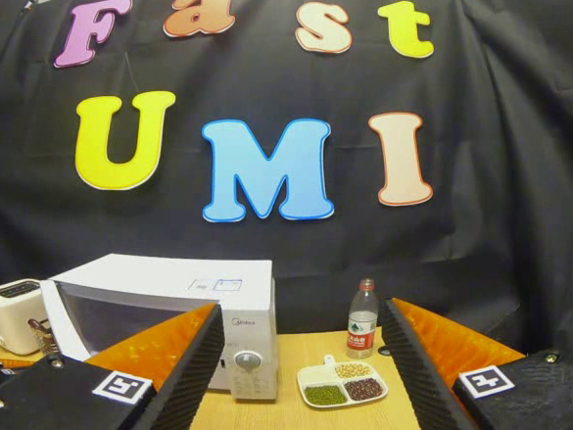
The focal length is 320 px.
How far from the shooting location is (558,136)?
1.929 feet

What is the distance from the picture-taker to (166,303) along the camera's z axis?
1.393ft

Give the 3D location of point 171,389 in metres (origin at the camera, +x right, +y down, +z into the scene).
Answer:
(-0.036, 0.063, 0.080)

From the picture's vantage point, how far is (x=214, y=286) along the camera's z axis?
1.679ft

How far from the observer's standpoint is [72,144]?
0.743 metres

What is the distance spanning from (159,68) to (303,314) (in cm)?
87.6

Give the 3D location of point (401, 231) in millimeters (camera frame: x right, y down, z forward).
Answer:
(306, 56, 804)

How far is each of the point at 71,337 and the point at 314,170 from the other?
2.275ft

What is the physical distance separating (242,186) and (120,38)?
2.250 ft

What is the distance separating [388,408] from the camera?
1.285 ft

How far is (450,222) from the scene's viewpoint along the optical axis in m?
0.808

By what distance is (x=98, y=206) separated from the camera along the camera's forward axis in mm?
756

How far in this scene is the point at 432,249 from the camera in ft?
2.644

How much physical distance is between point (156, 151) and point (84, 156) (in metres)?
0.230

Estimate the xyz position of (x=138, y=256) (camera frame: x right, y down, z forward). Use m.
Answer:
(-0.390, 0.133, 0.766)

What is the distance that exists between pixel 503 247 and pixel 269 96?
849mm

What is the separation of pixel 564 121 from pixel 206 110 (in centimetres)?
98.8

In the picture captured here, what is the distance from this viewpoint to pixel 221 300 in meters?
0.444
